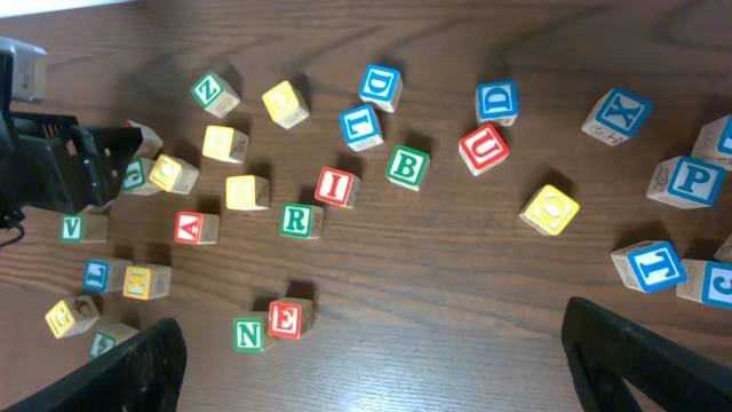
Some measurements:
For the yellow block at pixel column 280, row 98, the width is 3.1cm.
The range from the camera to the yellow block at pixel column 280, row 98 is 35.1cm.
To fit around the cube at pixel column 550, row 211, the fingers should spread 3.2cm.
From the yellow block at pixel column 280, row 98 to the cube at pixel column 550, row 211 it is 25.5cm.
